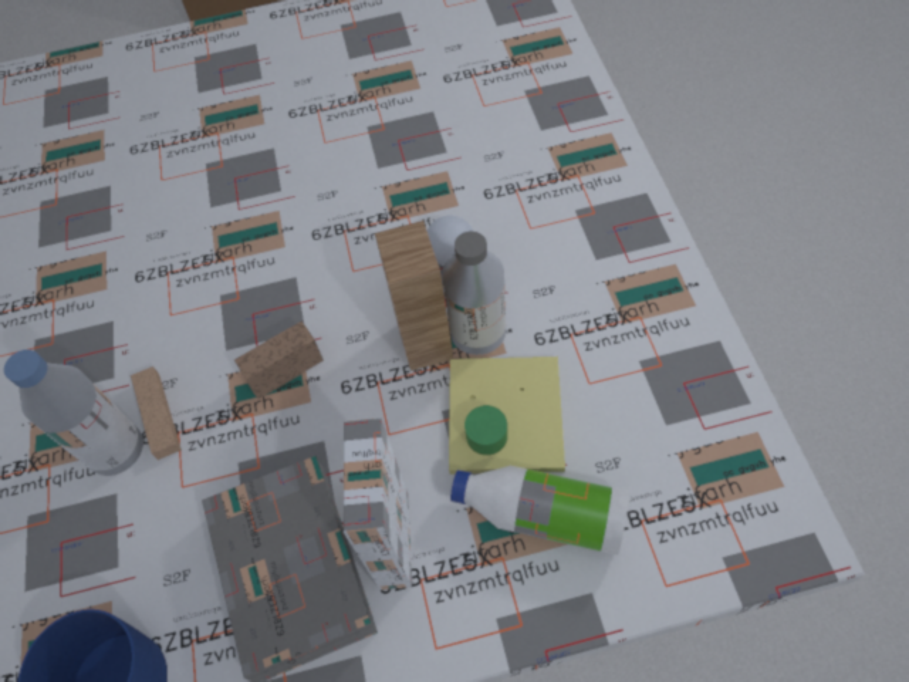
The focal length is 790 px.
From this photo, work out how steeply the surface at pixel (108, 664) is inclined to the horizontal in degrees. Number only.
0
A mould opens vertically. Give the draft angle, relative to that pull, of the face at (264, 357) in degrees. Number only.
89
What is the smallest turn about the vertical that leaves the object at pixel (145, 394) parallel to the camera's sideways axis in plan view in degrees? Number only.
65
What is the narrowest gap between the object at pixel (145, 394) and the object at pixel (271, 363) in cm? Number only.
8
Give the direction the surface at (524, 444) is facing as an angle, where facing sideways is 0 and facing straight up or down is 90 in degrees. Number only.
90
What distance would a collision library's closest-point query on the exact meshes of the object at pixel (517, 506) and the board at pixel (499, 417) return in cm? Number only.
1
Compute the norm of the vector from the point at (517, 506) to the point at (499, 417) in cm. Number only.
10
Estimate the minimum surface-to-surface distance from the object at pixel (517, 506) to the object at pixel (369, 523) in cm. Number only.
4
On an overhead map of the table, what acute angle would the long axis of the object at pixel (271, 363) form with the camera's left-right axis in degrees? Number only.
34
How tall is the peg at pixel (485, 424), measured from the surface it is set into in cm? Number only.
3
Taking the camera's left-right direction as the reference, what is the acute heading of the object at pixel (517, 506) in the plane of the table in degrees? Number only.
15
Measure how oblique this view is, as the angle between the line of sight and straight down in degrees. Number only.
31
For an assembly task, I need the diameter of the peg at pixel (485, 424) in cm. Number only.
4
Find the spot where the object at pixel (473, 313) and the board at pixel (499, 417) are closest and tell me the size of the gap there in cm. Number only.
1
